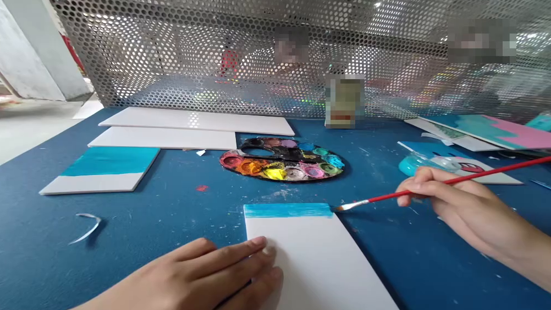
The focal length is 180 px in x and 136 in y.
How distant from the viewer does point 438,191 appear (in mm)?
200

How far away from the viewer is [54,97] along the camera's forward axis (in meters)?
1.785

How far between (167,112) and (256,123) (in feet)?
0.727

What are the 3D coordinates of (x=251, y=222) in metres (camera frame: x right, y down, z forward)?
(-0.028, 0.098, 0.204)

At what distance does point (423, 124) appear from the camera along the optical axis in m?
0.607

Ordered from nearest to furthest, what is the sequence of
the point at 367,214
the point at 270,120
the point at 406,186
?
the point at 406,186
the point at 367,214
the point at 270,120

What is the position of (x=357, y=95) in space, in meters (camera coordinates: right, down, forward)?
(0.226, -0.219, 0.510)

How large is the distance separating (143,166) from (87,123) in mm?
208

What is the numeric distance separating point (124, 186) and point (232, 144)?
0.603 ft

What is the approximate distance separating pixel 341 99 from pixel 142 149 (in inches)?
19.77

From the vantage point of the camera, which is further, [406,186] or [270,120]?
[270,120]

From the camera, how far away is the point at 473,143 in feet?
1.677

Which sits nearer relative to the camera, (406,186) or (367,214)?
(406,186)

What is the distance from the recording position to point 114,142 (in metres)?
0.272

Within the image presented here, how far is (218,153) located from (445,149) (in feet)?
1.769

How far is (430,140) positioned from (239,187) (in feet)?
1.826

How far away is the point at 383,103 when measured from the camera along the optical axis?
0.639 meters

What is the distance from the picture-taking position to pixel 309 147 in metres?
0.374

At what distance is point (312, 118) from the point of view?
529mm

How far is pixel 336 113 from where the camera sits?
19.89 inches

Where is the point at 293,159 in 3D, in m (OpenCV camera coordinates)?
(0.030, 0.009, 0.325)

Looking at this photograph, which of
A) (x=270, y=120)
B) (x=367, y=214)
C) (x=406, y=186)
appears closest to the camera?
(x=406, y=186)

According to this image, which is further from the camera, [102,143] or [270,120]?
[270,120]
